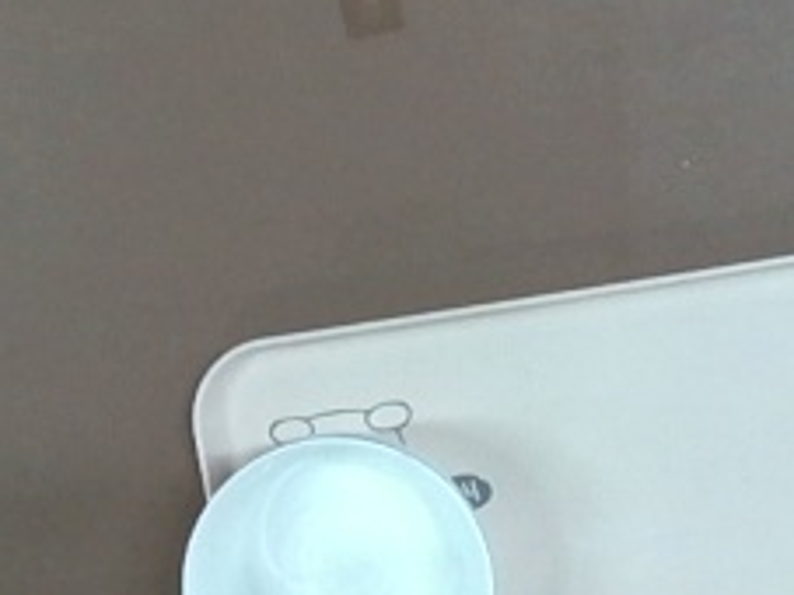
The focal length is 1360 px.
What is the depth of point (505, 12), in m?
0.545
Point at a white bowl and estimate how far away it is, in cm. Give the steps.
Pixel: (337, 561)
Endpoints: (183, 588), (491, 588)
Span in pixels = 491 - 183 = 308 px
True span ≈ 12.0 cm
Depth = focal length · true span / span in pixels = 1360 · 12.0 / 308 = 53.0 cm
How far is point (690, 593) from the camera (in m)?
0.577
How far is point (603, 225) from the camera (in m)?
0.557
